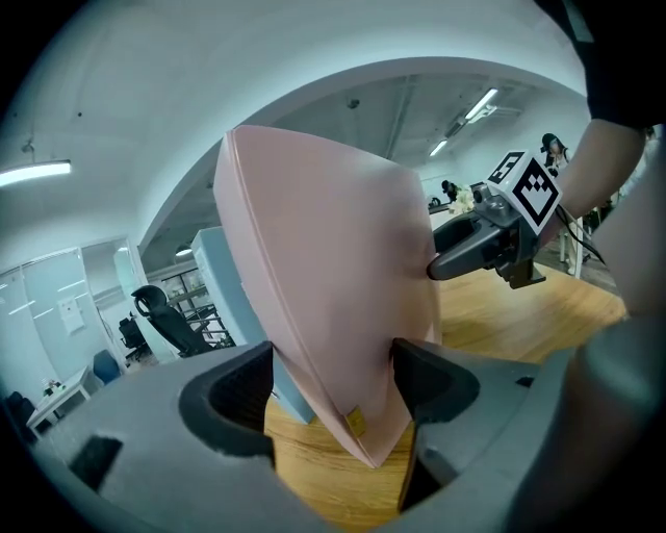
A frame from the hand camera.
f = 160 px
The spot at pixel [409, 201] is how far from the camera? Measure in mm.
158 mm

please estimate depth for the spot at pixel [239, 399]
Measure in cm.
6.9 cm

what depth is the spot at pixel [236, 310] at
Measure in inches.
6.2 in

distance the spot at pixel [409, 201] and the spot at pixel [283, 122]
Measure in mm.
3889 mm

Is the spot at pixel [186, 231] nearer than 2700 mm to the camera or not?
no

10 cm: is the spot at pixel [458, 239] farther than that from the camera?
yes

